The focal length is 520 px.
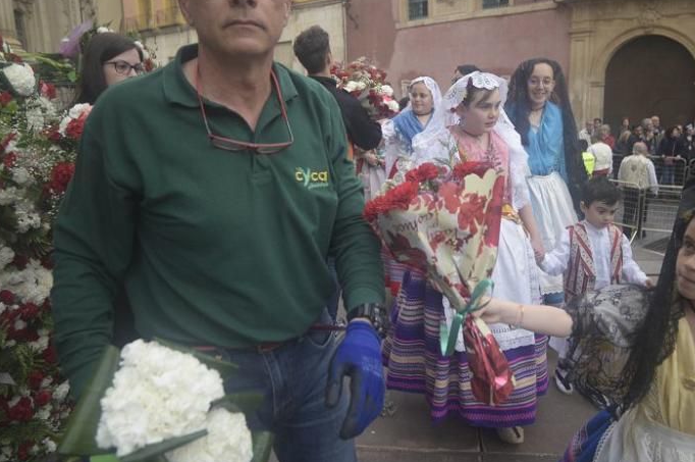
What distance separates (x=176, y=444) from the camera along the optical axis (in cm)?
100

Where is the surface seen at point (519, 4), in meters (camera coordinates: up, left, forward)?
(7.34, -5.58, 16.47)

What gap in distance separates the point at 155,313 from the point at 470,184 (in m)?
0.99

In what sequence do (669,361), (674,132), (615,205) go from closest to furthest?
(669,361) → (615,205) → (674,132)

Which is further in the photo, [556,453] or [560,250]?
[560,250]

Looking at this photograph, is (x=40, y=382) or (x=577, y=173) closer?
(x=40, y=382)

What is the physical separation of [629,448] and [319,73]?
3.32 meters

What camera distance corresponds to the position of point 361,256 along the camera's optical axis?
1554mm

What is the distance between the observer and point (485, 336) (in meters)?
1.60

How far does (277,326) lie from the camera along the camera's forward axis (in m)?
1.41

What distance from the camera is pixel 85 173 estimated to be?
132 cm

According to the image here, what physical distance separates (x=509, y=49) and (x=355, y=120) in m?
14.8

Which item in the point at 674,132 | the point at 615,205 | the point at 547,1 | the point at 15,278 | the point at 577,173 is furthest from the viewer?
the point at 547,1

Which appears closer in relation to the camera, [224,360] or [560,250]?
[224,360]

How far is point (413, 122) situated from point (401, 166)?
2603 millimetres

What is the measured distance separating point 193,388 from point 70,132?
2.03m

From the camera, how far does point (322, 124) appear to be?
1.57m

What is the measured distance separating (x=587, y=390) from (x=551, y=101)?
2.92 meters

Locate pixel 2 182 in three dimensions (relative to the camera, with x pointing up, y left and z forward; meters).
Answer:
(0.23, 1.62, 2.55)

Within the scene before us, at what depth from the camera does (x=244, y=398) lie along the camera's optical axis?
1.17 m

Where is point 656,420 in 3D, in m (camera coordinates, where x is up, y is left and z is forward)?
(-0.63, -1.03, 1.72)

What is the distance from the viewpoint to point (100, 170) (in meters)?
1.31

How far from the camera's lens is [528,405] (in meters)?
2.90
